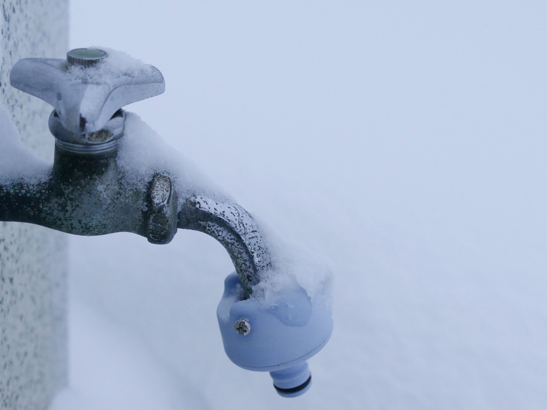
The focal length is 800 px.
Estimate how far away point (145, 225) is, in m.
0.294
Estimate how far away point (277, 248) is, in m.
0.330
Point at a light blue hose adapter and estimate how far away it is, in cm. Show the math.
Position in the image: (274, 334)
Endpoints: (221, 301), (310, 356)
Span in pixels = √((310 − 221)² + (356 − 301)²) = 105 px
Physical span ≈ 4.3 cm
Depth = focal length × physical span ÷ span in pixels = 800 × 4.3 ÷ 105 = 32.8 cm
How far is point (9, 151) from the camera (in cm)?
30.8
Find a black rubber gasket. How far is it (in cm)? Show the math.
Position in the image: (294, 388)
Endpoints: (278, 391), (310, 381)
Span in pixels = √((310 − 278)² + (391 − 381)²) = 34 px
Physical span ≈ 1.5 cm
Depth = focal length × physical span ÷ span in pixels = 800 × 1.5 ÷ 34 = 35.3 cm
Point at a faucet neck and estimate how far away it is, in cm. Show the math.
Position in the image: (89, 138)
Endpoints: (53, 136), (123, 133)
Span in pixels = √((123 − 53)² + (136 − 133)²) = 70 px
Physical span ≈ 2.4 cm
Depth = focal length × physical span ÷ span in pixels = 800 × 2.4 ÷ 70 = 27.4 cm
